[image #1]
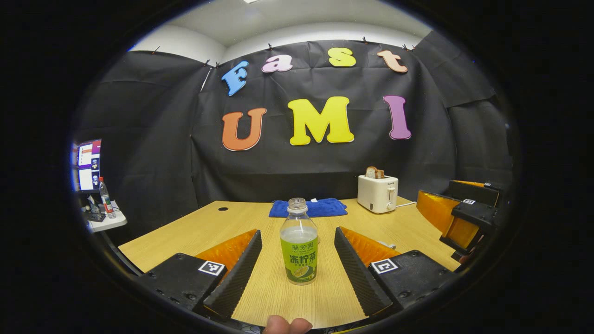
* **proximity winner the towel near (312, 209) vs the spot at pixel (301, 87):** the towel near (312, 209)
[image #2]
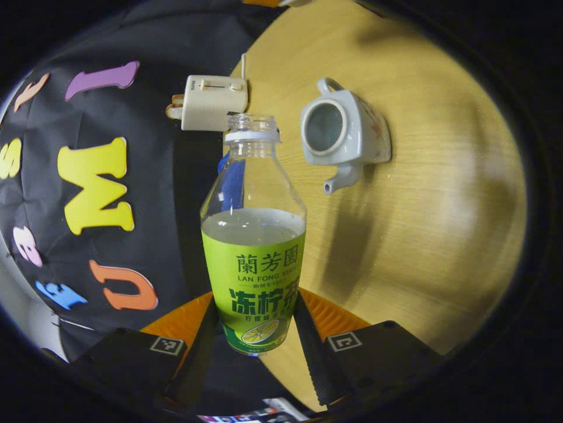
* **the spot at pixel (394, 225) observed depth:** 15.5 cm
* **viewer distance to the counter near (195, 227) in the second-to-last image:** 40.3 cm
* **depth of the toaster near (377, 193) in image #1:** 48.2 cm
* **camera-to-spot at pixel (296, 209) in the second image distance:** 8.9 cm
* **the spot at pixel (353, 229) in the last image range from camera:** 19.8 cm
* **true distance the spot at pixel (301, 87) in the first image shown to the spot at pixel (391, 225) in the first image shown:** 86.6 cm
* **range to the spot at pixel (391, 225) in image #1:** 38.0 cm
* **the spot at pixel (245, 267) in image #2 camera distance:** 7.8 cm
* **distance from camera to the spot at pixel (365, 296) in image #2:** 18.3 cm
